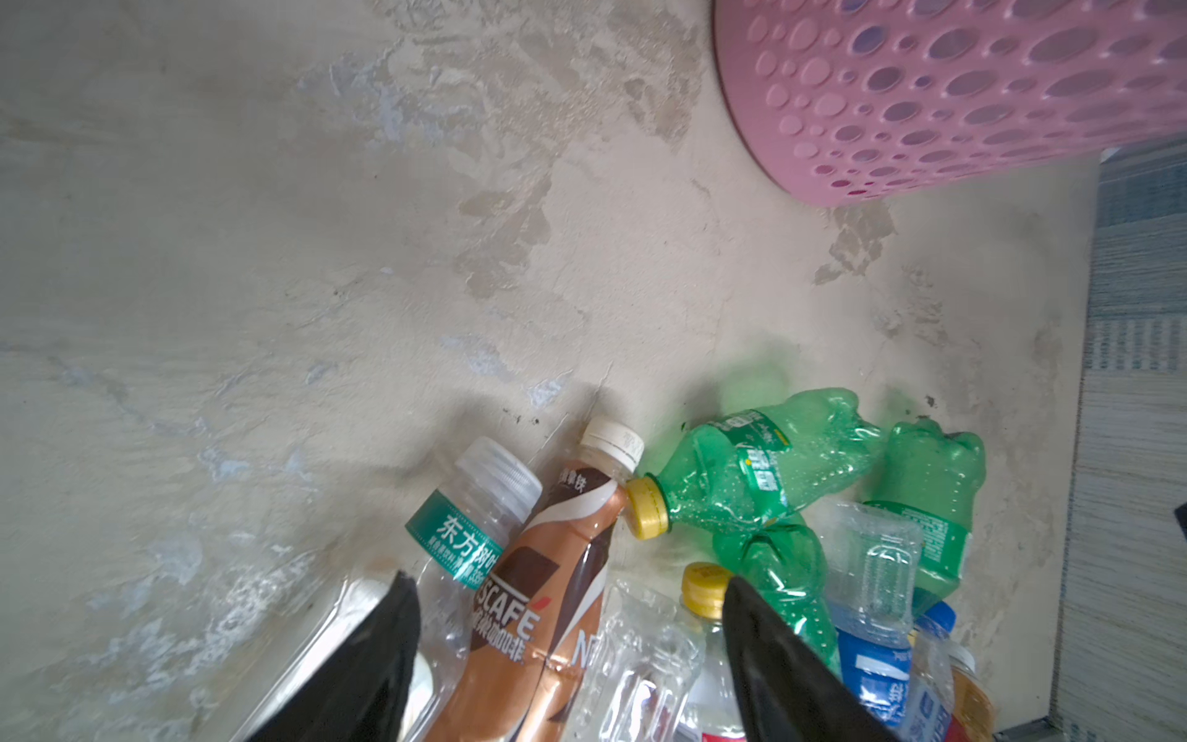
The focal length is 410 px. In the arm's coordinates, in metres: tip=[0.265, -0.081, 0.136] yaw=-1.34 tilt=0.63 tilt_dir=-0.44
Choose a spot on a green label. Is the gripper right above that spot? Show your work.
Green label: at (455, 542)
Where the gripper would land: (476, 490)
Gap right in the picture: about -0.010 m
Gap up in the picture: about -0.017 m
Picture right, in the arm's axes = (cos(yaw), sin(yaw)) = (cos(-1.34), sin(-1.34)) = (0.229, -0.973)
Picture up, in the arm's axes = (-sin(yaw), cos(yaw)) = (0.973, 0.229)
Move = gap right * picture right + gap up * picture up = -0.010 * (0.229, -0.973) + (-0.017) * (0.973, 0.229) = (-0.019, 0.006) m
Target = tip + move = (0.265, -0.081) + (-0.019, 0.006) = (0.246, -0.075) m
Length of the move = sqrt((-0.019)^2 + 0.006^2) = 0.01992 m
Lined up (within 0.02 m)? 0.01992 < 0.02, so yes
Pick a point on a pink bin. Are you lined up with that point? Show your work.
Pink bin: at (884, 96)
Where the gripper would land: (476, 490)
Gap right in the picture: about 0.199 m
Gap up in the picture: about 0.179 m
Picture right, in the arm's axes = (cos(yaw), sin(yaw)) = (cos(-1.34), sin(-1.34)) = (0.229, -0.973)
Picture up, in the arm's axes = (-sin(yaw), cos(yaw)) = (0.973, 0.229)
Move = gap right * picture right + gap up * picture up = 0.199 * (0.229, -0.973) + 0.179 * (0.973, 0.229) = (0.220, -0.153) m
Target = tip + move = (0.265, -0.081) + (0.220, -0.153) = (0.485, -0.234) m
Length of the move = sqrt(0.220^2 + (-0.153)^2) = 0.268 m
Lined up (within 0.02 m)? 0.268 >= 0.02, so no
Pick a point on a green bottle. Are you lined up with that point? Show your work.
Green bottle: at (760, 462)
Where the gripper would land: (476, 490)
Gap right in the picture: about 0.149 m
Gap up in the picture: about 0.001 m
Picture right, in the arm's axes = (cos(yaw), sin(yaw)) = (cos(-1.34), sin(-1.34)) = (0.229, -0.973)
Picture up, in the arm's axes = (-sin(yaw), cos(yaw)) = (0.973, 0.229)
Move = gap right * picture right + gap up * picture up = 0.149 * (0.229, -0.973) + 0.001 * (0.973, 0.229) = (0.035, -0.145) m
Target = tip + move = (0.265, -0.081) + (0.035, -0.145) = (0.300, -0.226) m
Length of the move = sqrt(0.035^2 + (-0.145)^2) = 0.149 m
Lined up (within 0.02 m)? 0.149 >= 0.02, so no
